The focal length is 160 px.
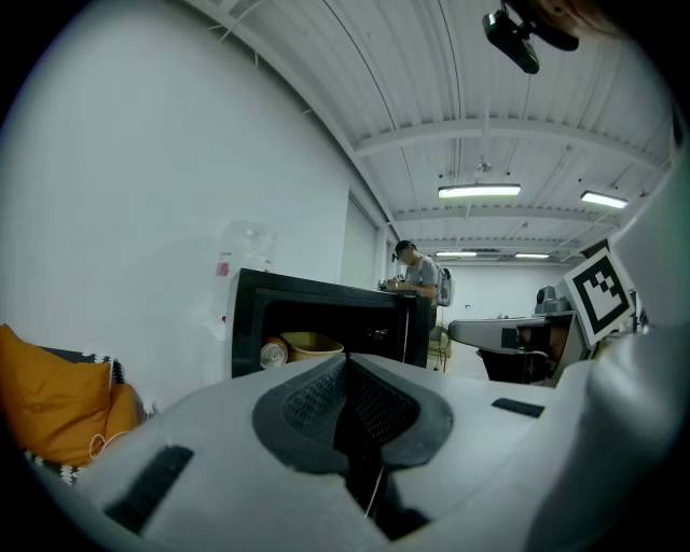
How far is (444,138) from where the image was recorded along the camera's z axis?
123.9cm

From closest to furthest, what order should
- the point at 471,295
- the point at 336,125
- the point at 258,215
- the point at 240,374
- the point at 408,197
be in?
the point at 240,374, the point at 258,215, the point at 336,125, the point at 408,197, the point at 471,295

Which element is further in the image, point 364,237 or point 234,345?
point 364,237

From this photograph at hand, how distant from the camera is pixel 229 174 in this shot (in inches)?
27.30

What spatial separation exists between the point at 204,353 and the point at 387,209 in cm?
324.4

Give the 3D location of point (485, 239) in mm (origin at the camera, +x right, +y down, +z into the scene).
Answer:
(3664, -944, 3390)

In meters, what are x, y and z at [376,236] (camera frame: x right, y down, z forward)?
(0.710, -0.867, 3.462)

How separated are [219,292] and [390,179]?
8.781 feet

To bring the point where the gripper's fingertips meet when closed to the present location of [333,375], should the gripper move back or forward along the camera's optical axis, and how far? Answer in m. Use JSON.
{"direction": "back", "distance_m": 0.022}

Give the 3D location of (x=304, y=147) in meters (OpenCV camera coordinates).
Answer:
(-0.356, -1.160, 1.214)

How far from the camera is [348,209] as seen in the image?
2364mm

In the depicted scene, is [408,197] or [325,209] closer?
[325,209]

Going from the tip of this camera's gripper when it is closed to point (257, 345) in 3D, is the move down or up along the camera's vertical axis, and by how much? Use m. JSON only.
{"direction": "down", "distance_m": 0.030}

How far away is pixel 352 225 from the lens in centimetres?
244.6

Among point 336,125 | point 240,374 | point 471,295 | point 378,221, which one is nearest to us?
point 240,374

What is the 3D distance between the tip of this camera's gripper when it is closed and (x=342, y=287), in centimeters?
15.9

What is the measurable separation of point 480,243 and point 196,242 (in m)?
5.13

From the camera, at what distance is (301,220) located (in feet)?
4.01

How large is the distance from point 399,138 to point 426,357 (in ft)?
6.80

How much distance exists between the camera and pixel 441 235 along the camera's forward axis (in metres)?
3.75

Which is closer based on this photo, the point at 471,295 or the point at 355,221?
the point at 355,221

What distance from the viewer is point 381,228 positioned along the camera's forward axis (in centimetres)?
346.9

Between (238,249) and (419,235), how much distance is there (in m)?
4.20

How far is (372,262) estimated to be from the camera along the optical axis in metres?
3.24

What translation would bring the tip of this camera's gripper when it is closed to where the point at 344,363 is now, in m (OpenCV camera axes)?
(-0.008, 0.004, -0.011)

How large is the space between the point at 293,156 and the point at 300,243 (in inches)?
28.37

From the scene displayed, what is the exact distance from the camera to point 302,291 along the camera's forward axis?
0.717 feet
